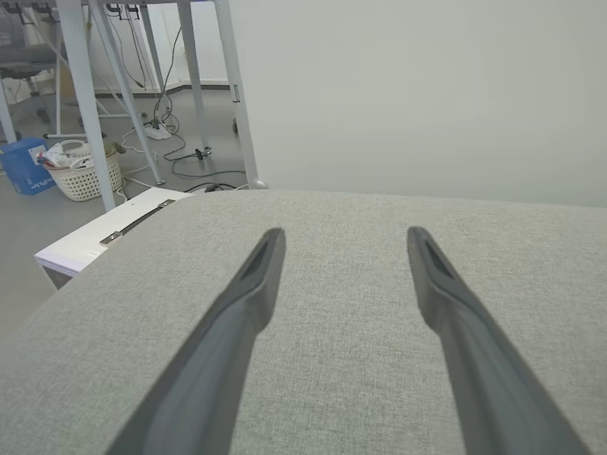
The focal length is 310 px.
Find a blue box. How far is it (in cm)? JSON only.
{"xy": [31, 179], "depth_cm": 117.0}
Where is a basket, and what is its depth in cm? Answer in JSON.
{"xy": [76, 181], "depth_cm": 109.8}
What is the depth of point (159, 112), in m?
1.922
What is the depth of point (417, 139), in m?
0.587
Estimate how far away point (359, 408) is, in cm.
18.2
